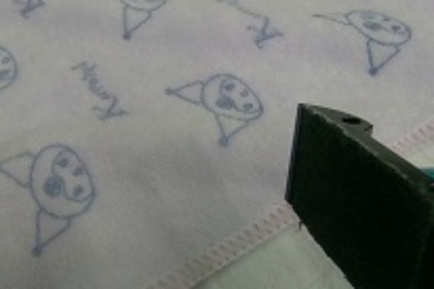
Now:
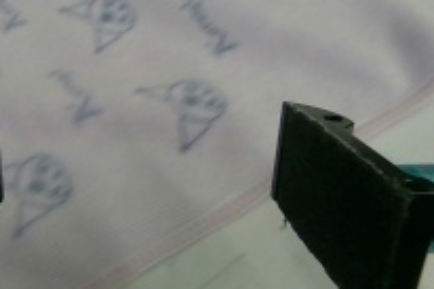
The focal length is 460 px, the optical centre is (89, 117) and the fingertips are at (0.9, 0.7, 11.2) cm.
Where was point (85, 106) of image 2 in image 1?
[265, 28]
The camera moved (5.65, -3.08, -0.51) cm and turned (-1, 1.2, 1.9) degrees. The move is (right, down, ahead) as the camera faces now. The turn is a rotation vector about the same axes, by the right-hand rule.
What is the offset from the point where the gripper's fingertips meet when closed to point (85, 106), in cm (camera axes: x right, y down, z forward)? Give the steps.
Same point in image 1: (265, 28)
Lens distortion: small
With the camera's turn undone = (265, 28) rotated by (1, -1.2, -1.9) degrees = (252, 15)
Shift in x = 252 − 85 = 167 px
Pixels from centre = 252 − 89 = 163 px
Depth = (focal length × move right − pixels from centre × move ahead) ÷ shift = (460 × 5.65 − 163 × (-0.51)) ÷ 167 = (2599 − (-83.13)) ÷ 167 = 2682.13 ÷ 167 = 16.1 cm
Right of the camera = (x − centre x) × depth ÷ focal length = (85 − 89) × 16.1 ÷ 460 = -0.1 cm
Down from the camera = (y − centre y) × depth ÷ focal length = (106 − 117) × 16.1 ÷ 460 = -0.4 cm
From the fingertips = (right, down, depth) − fingertips = (-0.1, -0.4, 16.1) − (0.9, 0.7, 11.2) = (-1.0, -1.1, 4.9) cm
Would closing now pinch that exact spot? no
